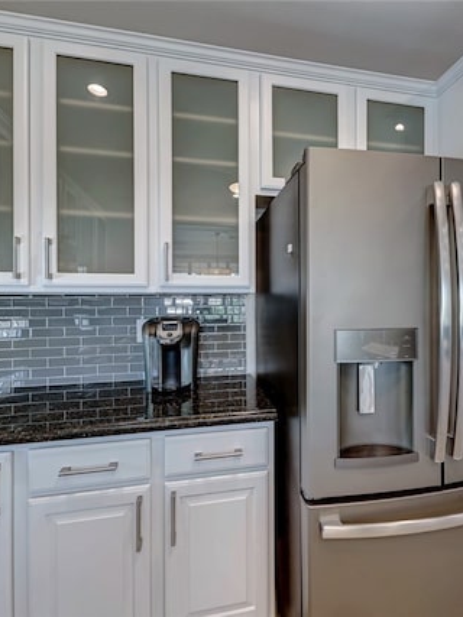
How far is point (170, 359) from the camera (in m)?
1.83
